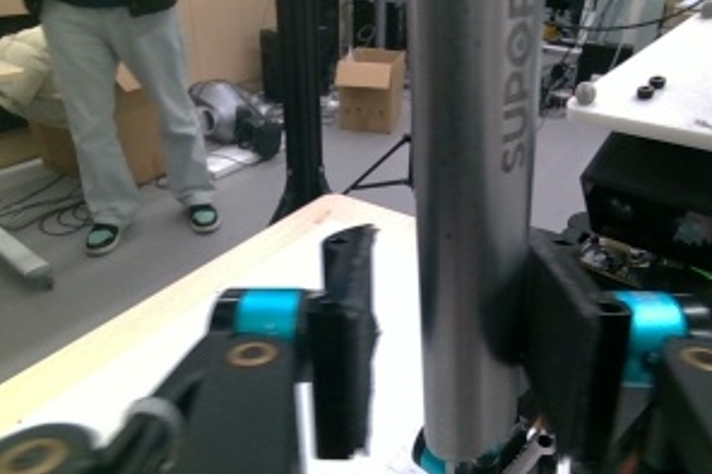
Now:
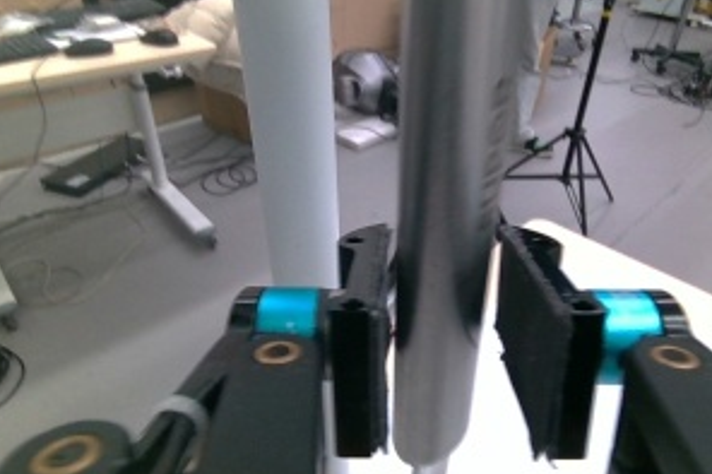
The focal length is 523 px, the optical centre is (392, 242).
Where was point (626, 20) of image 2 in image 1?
hidden
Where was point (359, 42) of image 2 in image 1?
[212, 73]
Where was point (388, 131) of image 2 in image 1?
[248, 158]
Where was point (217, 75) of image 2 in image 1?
[47, 111]
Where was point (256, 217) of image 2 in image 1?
[101, 253]
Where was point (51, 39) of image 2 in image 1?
out of view
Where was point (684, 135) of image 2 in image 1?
hidden
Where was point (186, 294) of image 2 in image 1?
[15, 339]
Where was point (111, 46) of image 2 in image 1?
out of view
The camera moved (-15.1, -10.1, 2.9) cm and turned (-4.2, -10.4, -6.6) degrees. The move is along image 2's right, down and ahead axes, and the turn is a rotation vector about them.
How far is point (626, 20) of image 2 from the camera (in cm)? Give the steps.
Match in image 1: hidden, so can't triangulate
Depth by eye ≈ 431.7 cm
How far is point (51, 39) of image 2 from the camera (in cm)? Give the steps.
Match in image 1: out of view, so can't triangulate
Depth by eye ≈ 127.2 cm
